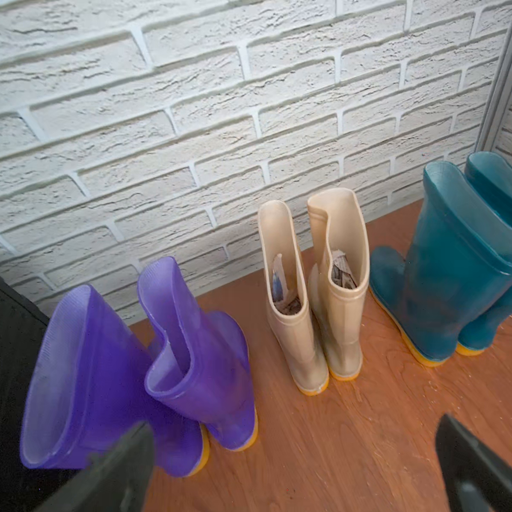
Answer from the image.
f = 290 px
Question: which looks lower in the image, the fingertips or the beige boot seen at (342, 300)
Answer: the fingertips

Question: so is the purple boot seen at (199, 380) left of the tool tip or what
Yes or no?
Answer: yes

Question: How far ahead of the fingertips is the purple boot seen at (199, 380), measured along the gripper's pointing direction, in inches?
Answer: 4.7

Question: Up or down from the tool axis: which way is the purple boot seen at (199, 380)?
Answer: down

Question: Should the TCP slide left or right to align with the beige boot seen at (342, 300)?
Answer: right

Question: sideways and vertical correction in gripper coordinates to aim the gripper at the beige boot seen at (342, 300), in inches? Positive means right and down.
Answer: (1.8, 2.8)

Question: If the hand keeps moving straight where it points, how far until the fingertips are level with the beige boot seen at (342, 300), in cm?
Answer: 17.8

